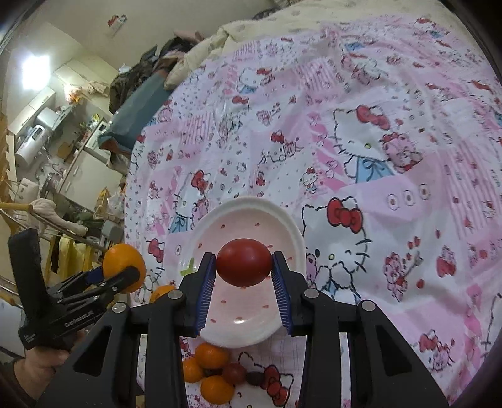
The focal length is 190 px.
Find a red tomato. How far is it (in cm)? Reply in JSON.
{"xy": [244, 262], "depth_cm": 11.4}
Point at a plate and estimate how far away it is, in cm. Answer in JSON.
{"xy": [251, 326], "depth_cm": 19.5}
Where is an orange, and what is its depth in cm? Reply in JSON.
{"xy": [122, 265], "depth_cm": 18.2}
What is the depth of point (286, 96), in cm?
33.8
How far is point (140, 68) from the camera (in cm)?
62.0
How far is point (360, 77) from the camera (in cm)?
22.5
